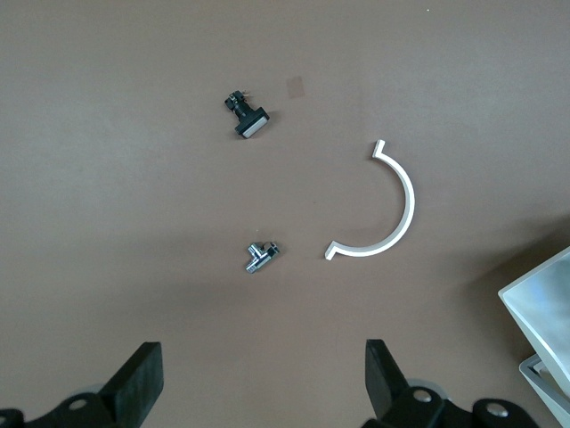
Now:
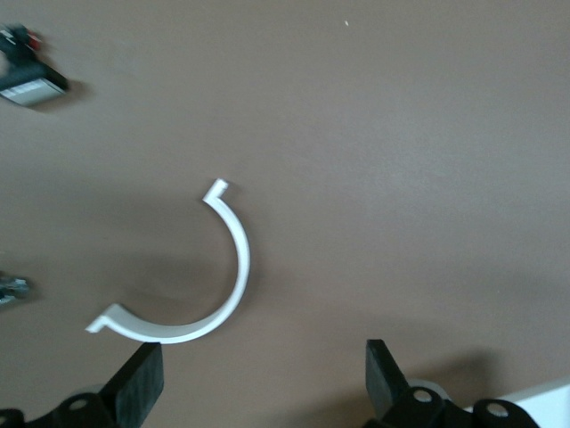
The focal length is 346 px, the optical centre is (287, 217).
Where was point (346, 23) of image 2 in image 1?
[428, 10]
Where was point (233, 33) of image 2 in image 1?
[357, 46]
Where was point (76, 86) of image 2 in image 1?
[272, 115]
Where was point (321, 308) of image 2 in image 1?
[466, 204]
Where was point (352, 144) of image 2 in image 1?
[455, 88]
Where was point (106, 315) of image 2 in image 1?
[333, 246]
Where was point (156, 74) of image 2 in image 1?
[317, 90]
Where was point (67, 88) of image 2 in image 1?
[268, 118]
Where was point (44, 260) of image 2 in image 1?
[283, 228]
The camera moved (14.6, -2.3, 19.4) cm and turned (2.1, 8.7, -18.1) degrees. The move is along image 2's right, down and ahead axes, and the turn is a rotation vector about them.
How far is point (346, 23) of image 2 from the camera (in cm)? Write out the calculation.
Match in image 1: (428, 10)
Lens distortion: small
Corrected for the turn = (428, 10) rotated by (-2.1, -8.7, 18.1) degrees = (419, 80)
Shift in x = 419 - 346 = 73 px
Pixels from centre = 419 - 287 = 132 px
Depth = (focal length × move right - pixels from centre × move ahead) / shift = (346 × 14.6 - 132 × 19.4) / 73 = (5051.6 - 2560.8) / 73 = 2490.8 / 73 = 34.1 cm
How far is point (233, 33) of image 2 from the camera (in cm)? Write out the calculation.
Match in image 1: (357, 46)
Lens distortion: small
Corrected for the turn = (357, 46) rotated by (-2.1, -8.7, 18.1) degrees = (349, 87)
Shift in x = 349 - 233 = 116 px
Pixels from centre = 349 - 287 = 62 px
Depth = (focal length × move right - pixels from centre × move ahead) / shift = (346 × 14.6 - 62 × 19.4) / 116 = (5051.6 - 1202.8) / 116 = 3848.8 / 116 = 33.2 cm
